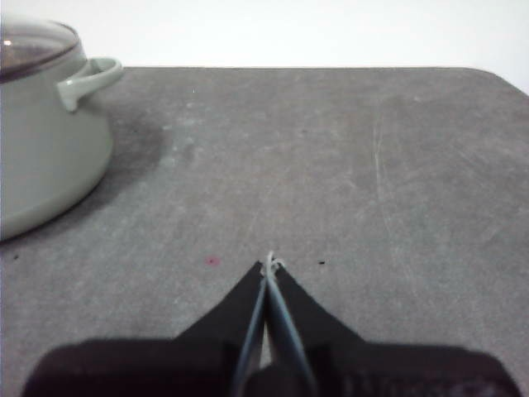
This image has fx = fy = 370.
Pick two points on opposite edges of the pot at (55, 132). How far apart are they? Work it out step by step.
Actual size ~ 17.9 cm
Edge pixels: (61, 24), (61, 212)
Size in pixels = 212 - 24 = 188 px
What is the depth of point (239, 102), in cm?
57.3
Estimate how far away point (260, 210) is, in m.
0.355
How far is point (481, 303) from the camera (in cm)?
26.7
